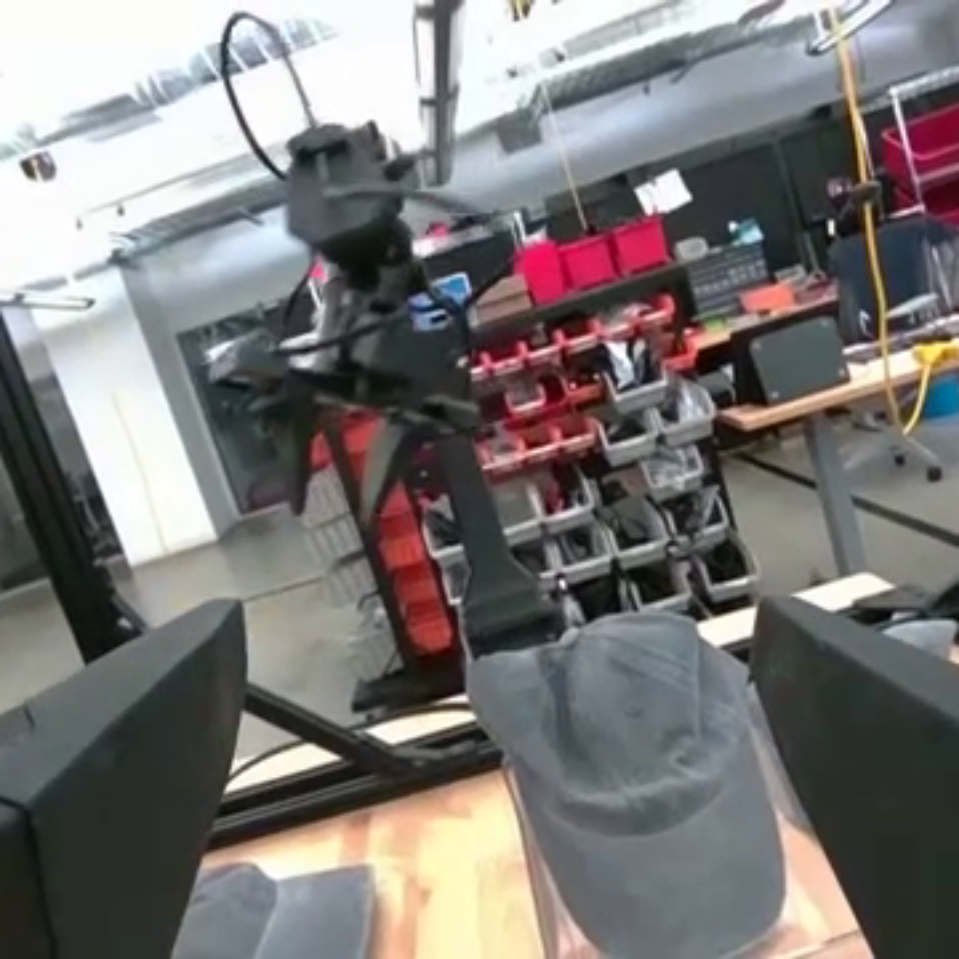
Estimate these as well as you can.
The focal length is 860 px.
[INFO] the hat at (611,707) along-axis offset from the gripper tips: 0.311 metres
[INFO] the hat at (611,707) L-R distance from jaws: right: 0.101 metres
